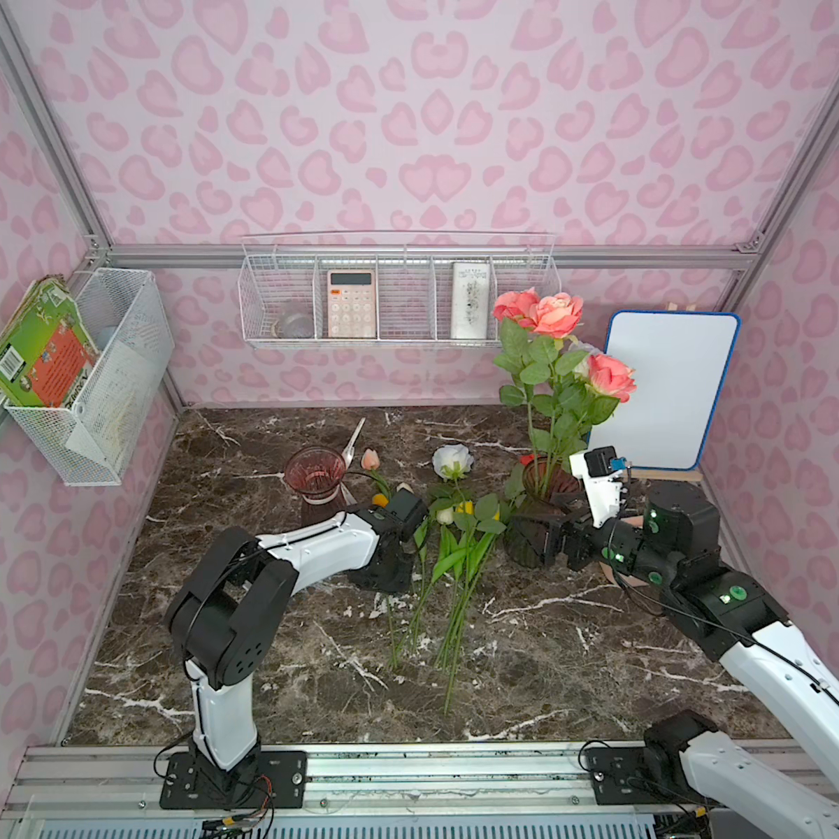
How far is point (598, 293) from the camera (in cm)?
106.0
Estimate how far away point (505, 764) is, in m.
0.769
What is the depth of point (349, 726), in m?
0.799
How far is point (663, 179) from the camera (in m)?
0.892
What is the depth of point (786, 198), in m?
0.880
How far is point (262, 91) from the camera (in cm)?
79.8
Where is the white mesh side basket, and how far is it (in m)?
(92, 441), 0.735 m
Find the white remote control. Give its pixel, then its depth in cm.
(470, 291), 93.8 cm
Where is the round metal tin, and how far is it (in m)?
(294, 326), 0.950 m
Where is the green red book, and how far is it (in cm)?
(41, 353), 72.8 cm
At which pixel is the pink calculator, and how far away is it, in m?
(351, 293), 0.954 m
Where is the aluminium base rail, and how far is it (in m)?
(525, 780), 0.760 m
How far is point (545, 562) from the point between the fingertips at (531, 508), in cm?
10.2
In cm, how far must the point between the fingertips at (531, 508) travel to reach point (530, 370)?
19.8
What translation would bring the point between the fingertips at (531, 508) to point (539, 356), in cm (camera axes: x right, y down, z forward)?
1.6, -21.4, 2.1
